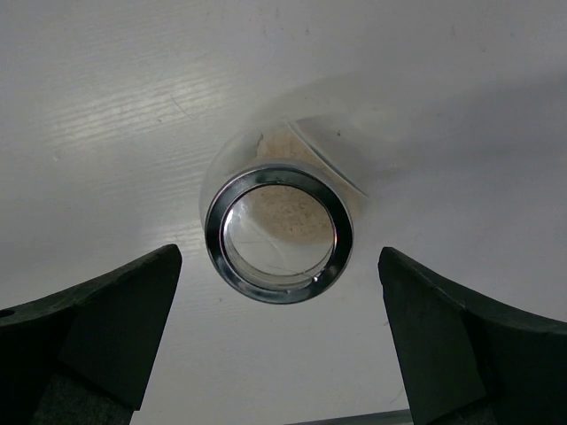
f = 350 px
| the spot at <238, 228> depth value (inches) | 6.3 |
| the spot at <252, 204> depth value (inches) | 6.3 |
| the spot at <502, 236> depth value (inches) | 10.2 |
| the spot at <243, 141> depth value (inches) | 9.8 |
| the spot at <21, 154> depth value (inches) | 10.3 |
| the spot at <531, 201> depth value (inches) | 9.9 |
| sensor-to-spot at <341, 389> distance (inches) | 12.0 |
